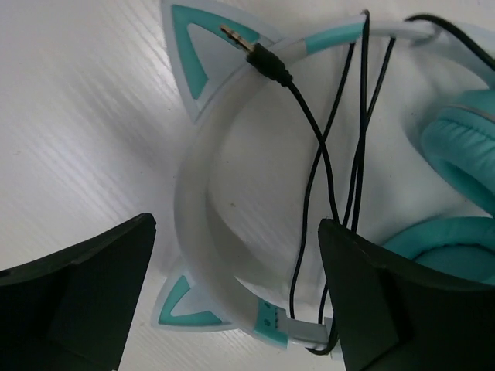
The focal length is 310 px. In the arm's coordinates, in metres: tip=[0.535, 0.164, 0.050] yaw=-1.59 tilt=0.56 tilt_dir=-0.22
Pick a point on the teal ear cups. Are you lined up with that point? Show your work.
Teal ear cups: at (464, 146)
Spot straight below the gripper: (230, 198)
Error right in the picture ≈ 0.101 m
Error up in the picture ≈ 0.040 m
Picture right, in the arm's axes = (cos(yaw), sin(yaw)) = (cos(-1.59), sin(-1.59)) = (-0.019, -1.000)
Picture up, in the arm's axes = (-sin(yaw), cos(yaw)) = (1.000, -0.019)
Move = error right × picture right + error up × picture up = 0.101 × (-0.019, -1.000) + 0.040 × (1.000, -0.019) = (0.038, -0.102) m
Target = tip + move = (0.535, 0.164) + (0.038, -0.102) = (0.573, 0.062) m
Length of the move = √(0.038² + (-0.102)²) = 0.109 m
Lined up (within 0.02 m)? 0.109 ≥ 0.02, so no
